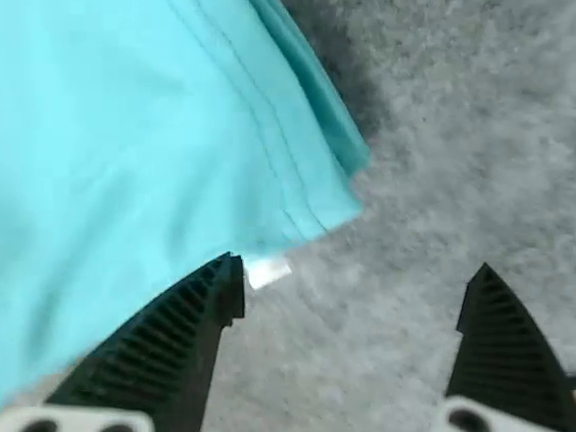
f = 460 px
Determine the distance from the point at <186, 265> to the teal shirt near <109, 139>.
Answer: 2.0 inches
the teal shirt near <109, 139> further than 10 inches from cam
Answer: no
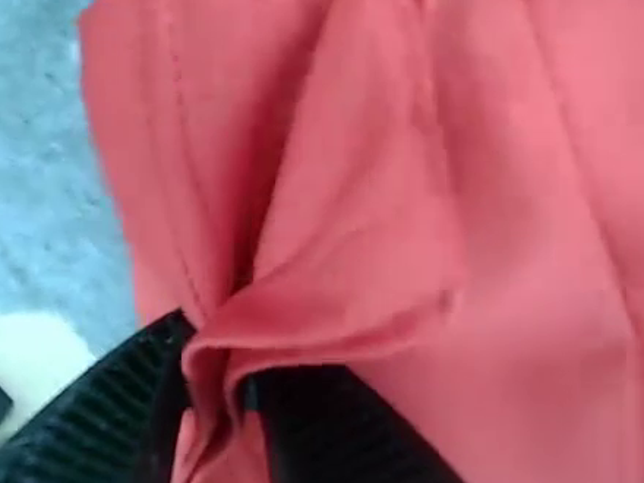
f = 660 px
Determine the distance from the point at <352, 480> to the point at <189, 385>.
Answer: 1.5 inches
the point at <360, 447> further than 8 inches from cam
Answer: no
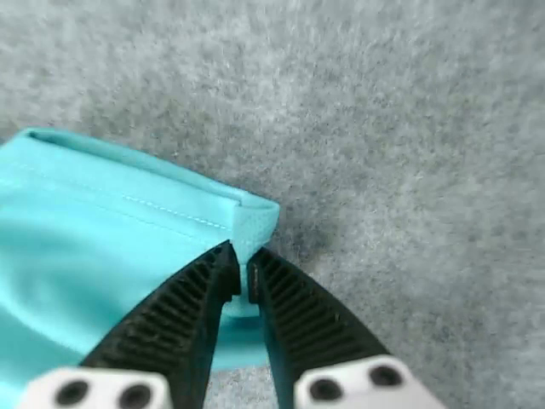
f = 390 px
Determine the distance from the point at <477, 179> to the teal shirt near <128, 230>.
Answer: 5.9 inches
the teal shirt near <128, 230> further than 9 inches from cam
Answer: no
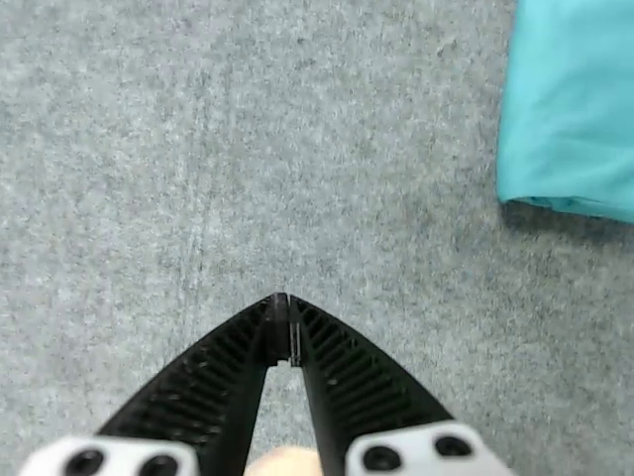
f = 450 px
Determine the distance from the point at <622, 407> to the teal shirt near <575, 110>.
Answer: 6.2 inches
the teal shirt near <575, 110> further than 4 inches from cam
Answer: yes
